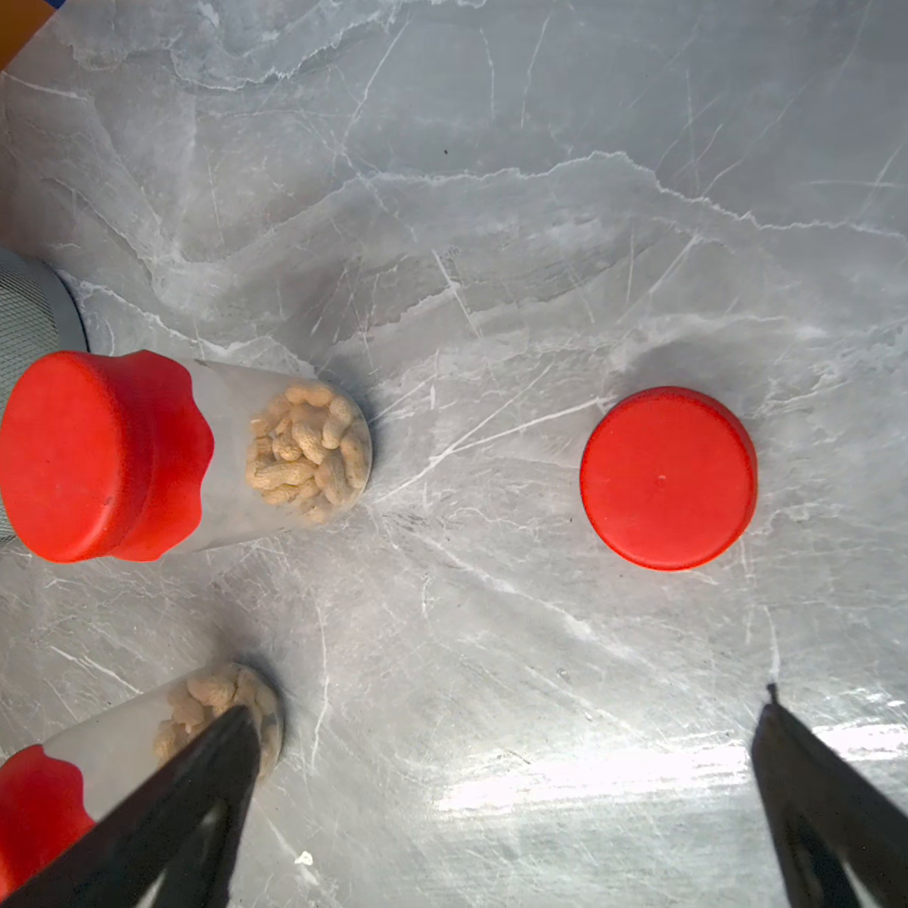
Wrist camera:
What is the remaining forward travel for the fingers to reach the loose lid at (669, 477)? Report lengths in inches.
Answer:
Still 4.2 inches.
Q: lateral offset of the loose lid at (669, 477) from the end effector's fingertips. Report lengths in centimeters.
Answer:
6.1 centimeters right, more or less.
